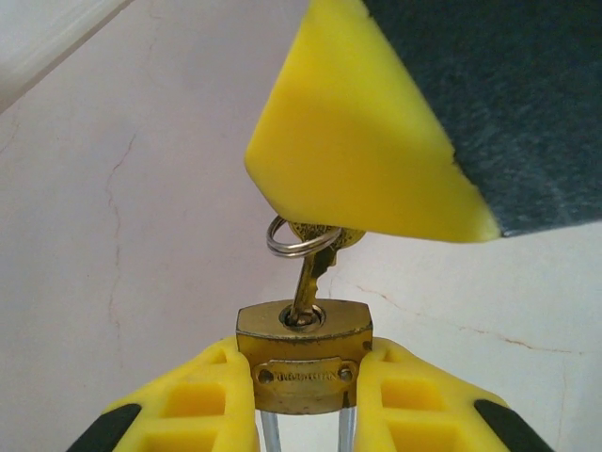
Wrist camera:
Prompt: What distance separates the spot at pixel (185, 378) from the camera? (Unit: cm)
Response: about 7cm

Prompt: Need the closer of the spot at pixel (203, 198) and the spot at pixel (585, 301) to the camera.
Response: the spot at pixel (585, 301)

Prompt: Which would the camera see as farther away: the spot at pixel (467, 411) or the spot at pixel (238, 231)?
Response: the spot at pixel (238, 231)

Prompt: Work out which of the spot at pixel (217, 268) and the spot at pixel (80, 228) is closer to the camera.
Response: the spot at pixel (217, 268)

